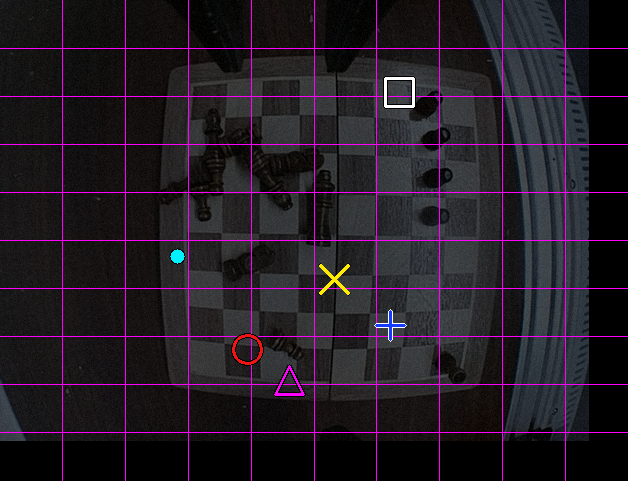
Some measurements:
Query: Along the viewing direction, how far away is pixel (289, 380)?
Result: 23.8 cm
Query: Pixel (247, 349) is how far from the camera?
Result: 24.0 cm
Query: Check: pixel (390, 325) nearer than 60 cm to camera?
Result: yes
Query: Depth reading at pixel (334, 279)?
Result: 23.3 cm
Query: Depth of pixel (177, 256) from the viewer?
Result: 24.2 cm
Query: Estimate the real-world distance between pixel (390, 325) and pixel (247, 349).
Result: 11.8 cm
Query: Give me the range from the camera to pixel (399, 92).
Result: 22.6 cm
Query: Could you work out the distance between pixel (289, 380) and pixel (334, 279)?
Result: 9.4 cm
